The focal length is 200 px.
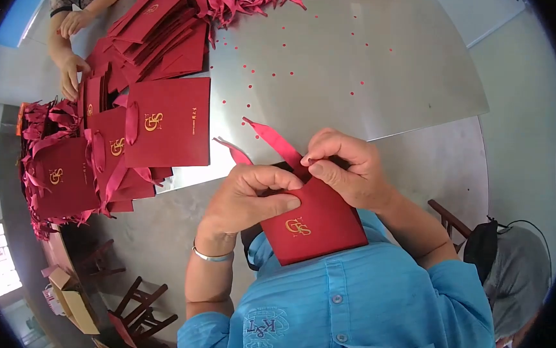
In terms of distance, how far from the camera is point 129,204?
0.954ft

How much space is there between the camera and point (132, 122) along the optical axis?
23.0cm

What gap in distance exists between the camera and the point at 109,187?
0.757ft

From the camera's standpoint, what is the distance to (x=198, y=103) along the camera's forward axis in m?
0.270

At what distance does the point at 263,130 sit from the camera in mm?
270

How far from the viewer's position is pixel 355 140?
188 millimetres

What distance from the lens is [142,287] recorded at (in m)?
1.223

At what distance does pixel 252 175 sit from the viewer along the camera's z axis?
0.670ft

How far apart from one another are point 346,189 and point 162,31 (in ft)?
1.175

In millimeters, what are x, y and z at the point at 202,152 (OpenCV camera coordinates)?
(-110, -31, 276)

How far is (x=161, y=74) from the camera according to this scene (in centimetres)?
24.3

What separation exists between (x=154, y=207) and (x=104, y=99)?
106.4 centimetres

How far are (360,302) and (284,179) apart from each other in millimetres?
166

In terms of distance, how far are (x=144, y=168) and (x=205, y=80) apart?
0.169 m

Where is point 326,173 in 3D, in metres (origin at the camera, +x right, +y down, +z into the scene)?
(0.049, 0.000, 0.197)

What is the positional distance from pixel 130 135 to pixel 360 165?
0.312m

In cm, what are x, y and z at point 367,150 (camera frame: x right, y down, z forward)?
(9.2, -2.4, 18.9)
